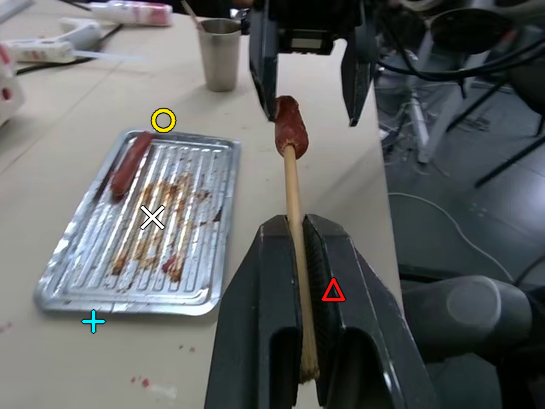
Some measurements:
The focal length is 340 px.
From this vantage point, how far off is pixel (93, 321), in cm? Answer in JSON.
{"value_cm": 24}
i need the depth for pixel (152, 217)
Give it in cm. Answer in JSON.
{"value_cm": 30}
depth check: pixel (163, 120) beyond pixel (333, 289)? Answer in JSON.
{"value": true}
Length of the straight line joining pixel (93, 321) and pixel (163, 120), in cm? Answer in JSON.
{"value_cm": 26}
